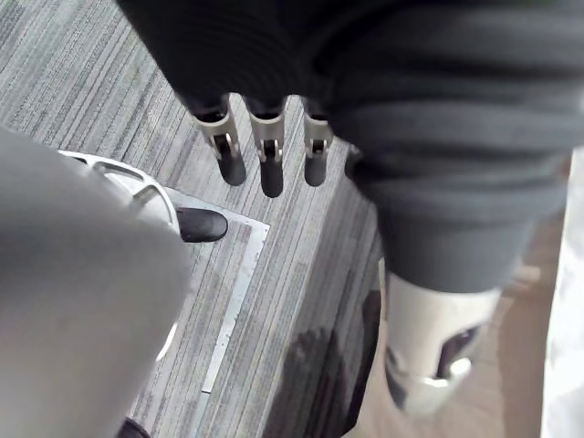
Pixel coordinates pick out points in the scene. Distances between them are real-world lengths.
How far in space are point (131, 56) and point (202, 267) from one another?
444 millimetres

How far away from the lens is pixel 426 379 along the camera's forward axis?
0.07 meters

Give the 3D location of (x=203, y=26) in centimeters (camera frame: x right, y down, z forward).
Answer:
(-2.2, -4.5, 6.2)

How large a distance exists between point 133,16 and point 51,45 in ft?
2.22

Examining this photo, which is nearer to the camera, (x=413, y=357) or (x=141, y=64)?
(x=413, y=357)

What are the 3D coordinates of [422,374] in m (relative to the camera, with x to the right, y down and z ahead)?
(0.033, 0.040, 0.075)

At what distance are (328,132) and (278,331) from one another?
1.711 ft

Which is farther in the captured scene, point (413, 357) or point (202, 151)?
point (202, 151)

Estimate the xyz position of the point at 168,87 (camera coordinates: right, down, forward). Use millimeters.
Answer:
(-269, -284, 561)

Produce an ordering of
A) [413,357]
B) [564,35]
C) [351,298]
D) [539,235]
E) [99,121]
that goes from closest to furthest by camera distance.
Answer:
[564,35], [413,357], [539,235], [99,121], [351,298]

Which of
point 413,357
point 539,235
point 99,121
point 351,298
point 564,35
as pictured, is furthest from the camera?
point 351,298

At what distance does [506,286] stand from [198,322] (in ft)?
1.64

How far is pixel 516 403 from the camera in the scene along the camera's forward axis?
0.23 metres

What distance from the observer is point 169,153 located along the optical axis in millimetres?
549

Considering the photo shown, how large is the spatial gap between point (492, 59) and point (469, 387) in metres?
0.33

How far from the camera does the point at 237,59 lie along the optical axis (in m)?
0.07

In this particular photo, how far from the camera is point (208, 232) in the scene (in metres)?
0.46

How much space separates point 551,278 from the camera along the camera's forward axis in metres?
0.24

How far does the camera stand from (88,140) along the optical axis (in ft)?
1.66

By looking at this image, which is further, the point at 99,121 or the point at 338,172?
the point at 338,172

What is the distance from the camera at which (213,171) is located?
57.5 cm

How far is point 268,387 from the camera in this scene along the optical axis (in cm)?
56.1

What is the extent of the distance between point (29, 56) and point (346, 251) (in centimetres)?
72.6
